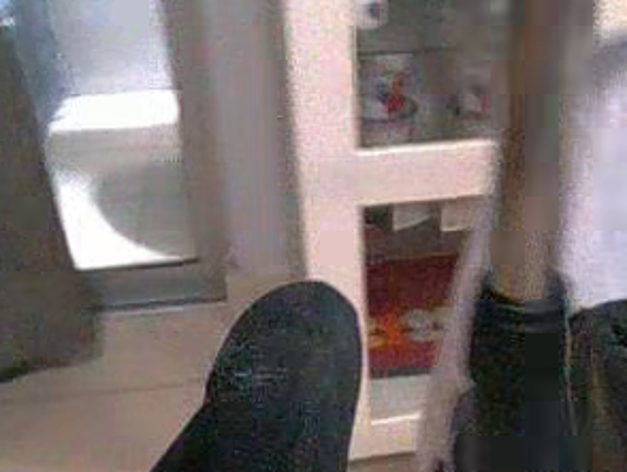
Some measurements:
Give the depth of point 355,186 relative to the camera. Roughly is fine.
85 cm
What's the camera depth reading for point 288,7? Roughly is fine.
76 cm
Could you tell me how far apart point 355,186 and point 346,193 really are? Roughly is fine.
1 cm
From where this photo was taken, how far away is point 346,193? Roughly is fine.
86 cm
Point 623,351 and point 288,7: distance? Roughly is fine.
71 cm
